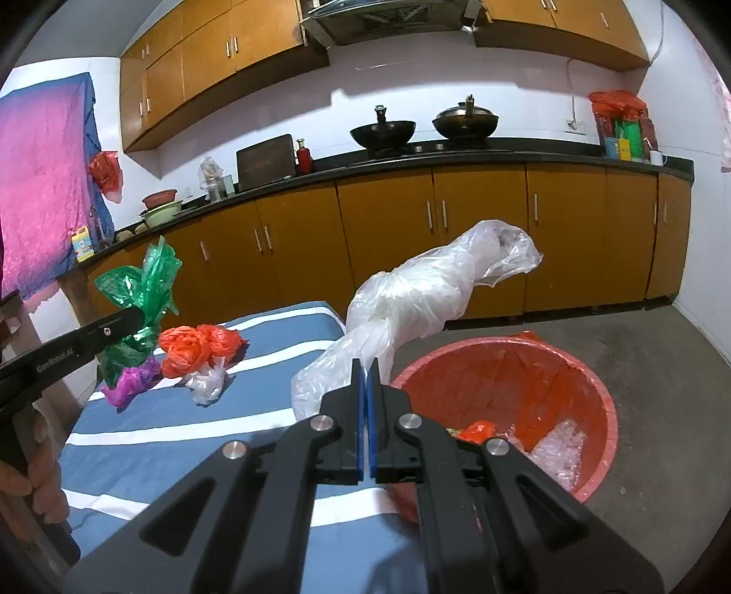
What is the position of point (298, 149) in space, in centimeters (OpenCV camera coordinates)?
(-39.6, -89.8, 149.2)

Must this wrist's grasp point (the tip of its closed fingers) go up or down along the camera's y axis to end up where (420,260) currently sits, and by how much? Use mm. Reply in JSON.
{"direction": "up", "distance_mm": 59}

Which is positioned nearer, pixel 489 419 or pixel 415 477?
pixel 415 477

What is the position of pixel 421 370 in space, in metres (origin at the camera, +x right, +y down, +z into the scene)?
(0.072, 0.092, 0.346)

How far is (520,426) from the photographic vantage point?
0.358 meters

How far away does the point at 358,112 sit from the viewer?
1344mm

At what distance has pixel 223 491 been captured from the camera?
0.050 metres

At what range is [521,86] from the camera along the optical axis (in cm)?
105.9

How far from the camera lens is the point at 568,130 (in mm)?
1091

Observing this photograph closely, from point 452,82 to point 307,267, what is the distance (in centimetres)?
129.3

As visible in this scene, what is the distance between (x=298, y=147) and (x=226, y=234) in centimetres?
70.7

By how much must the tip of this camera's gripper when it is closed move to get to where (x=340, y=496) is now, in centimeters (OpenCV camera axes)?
(-2.2, 13.7, 7.2)

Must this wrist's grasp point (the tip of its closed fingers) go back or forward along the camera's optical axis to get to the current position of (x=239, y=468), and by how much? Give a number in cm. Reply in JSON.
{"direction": "back", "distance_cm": 7.1}

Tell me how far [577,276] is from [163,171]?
2.890 m

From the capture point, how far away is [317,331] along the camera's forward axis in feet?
1.539

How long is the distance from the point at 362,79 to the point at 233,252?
3.960ft

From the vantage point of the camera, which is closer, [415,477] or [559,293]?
[415,477]

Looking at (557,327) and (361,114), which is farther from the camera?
(361,114)

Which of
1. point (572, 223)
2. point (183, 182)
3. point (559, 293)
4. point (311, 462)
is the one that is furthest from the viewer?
point (183, 182)

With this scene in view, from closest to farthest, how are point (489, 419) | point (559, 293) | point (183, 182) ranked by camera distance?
1. point (489, 419)
2. point (559, 293)
3. point (183, 182)

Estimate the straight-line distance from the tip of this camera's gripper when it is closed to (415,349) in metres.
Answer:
1.078

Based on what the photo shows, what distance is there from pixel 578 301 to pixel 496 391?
40.61 inches

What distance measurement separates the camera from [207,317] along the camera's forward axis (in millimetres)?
1506

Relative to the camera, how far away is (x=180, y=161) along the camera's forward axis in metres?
1.664

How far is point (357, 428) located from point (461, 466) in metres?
0.034

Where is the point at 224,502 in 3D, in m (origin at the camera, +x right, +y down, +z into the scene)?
(-0.033, 0.048, 0.047)

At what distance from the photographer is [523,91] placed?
3.513 ft
